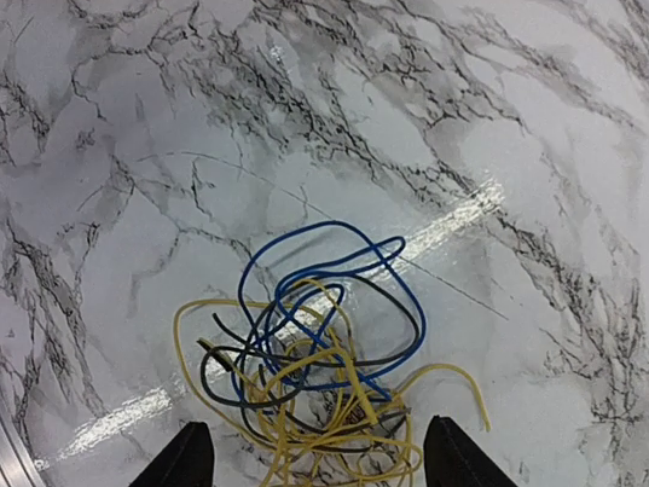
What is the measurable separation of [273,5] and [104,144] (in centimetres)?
13.2

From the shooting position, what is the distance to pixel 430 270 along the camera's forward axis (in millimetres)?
193

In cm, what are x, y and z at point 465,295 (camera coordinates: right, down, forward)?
(6.7, 2.5, 18.9)

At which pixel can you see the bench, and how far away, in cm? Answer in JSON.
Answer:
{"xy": [520, 91], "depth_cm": 19.9}

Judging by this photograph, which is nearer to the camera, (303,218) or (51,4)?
(303,218)

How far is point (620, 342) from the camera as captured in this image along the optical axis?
177 millimetres

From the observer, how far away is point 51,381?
205mm

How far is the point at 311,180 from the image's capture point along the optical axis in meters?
0.20

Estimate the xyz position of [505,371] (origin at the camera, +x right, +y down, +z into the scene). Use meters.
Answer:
(0.088, 0.062, 0.183)

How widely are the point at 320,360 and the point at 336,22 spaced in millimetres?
183

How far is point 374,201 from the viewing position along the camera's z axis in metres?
0.20

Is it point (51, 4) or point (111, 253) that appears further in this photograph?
point (51, 4)

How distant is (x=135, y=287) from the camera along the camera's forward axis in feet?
0.68

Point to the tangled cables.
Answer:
(314,363)

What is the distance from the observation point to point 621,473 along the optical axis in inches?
6.55

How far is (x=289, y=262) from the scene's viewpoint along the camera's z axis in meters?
0.20

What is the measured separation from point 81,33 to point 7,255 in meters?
0.16

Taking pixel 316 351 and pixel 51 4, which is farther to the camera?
pixel 51 4

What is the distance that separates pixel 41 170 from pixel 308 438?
0.23 meters
